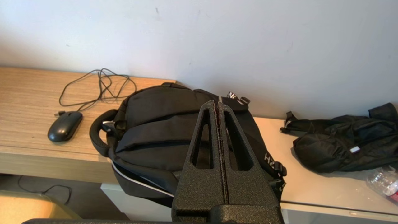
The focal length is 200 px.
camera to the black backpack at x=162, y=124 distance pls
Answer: 0.478 m.
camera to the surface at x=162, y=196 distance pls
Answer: 0.435 m.
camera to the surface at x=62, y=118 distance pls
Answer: 0.622 m.
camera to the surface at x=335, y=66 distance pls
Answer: 0.654 m.
